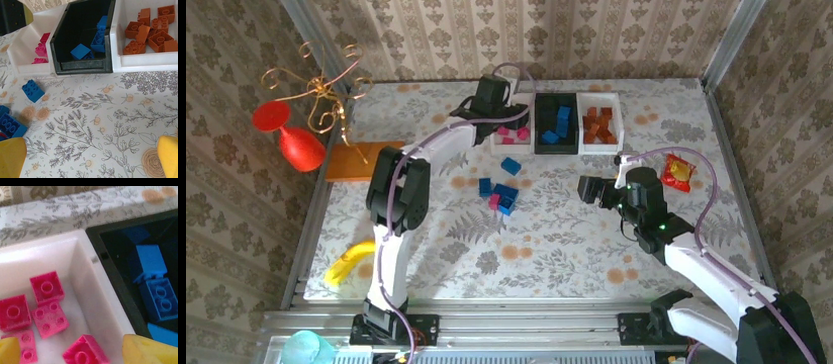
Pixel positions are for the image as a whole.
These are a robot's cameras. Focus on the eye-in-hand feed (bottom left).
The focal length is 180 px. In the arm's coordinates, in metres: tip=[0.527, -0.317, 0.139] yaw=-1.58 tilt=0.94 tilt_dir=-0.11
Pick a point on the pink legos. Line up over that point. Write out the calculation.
Pink legos: at (47, 287)
Where the gripper would land: (57, 358)
Offset right in the image ≈ -0.014 m
Offset up in the image ≈ 0.073 m
Image right, in the arm's axes = (cos(yaw), sin(yaw)) = (cos(-1.58), sin(-1.58)) = (-0.009, -1.000)
Image up, in the arm's axes = (-sin(yaw), cos(yaw)) = (1.000, -0.009)
Move = offset right * image right + offset up * image up = -0.014 * (-0.009, -1.000) + 0.073 * (1.000, -0.009) = (0.073, 0.013) m
Goal = tip + move = (0.527, -0.317) + (0.073, 0.013) = (0.600, -0.304) m
Distance to move = sqrt(0.073^2 + 0.013^2) = 0.074 m
Lined up before the move (within 0.02 m)? 0.074 >= 0.02, so no
